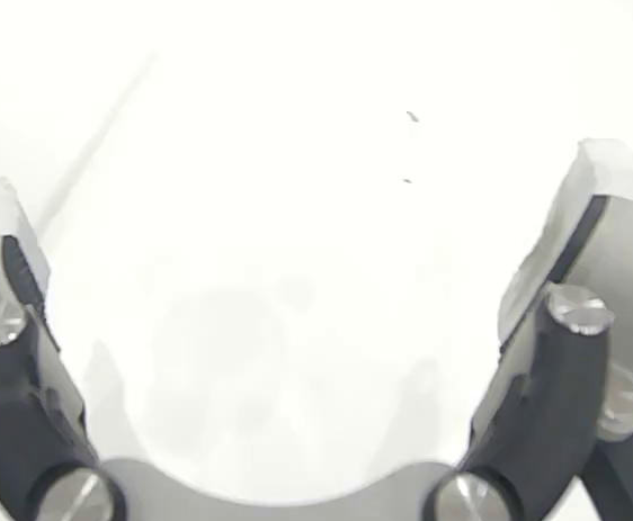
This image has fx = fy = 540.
How far apart are the spot at pixel x=353, y=82 and the spot at pixel x=212, y=86 in real space, point to point, in m?
0.072 m
how far is the spot at pixel x=51, y=100 from the spot at pixel x=470, y=237 in real life
(in m)
0.202 m
How much distance separates the camera from the spot at pixel x=550, y=45, in m?
0.305 m
